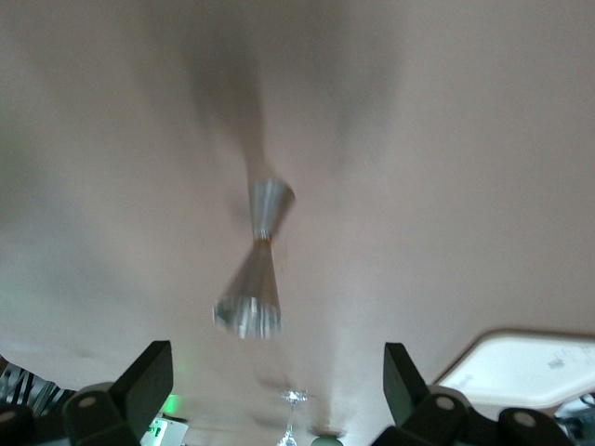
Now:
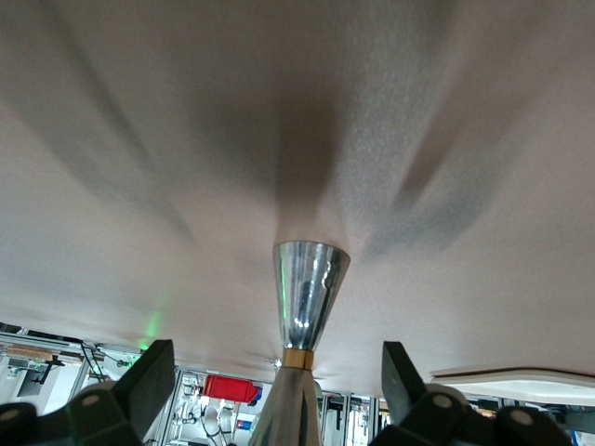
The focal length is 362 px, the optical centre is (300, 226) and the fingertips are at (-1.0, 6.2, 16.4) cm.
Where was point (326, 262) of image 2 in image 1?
[274, 206]
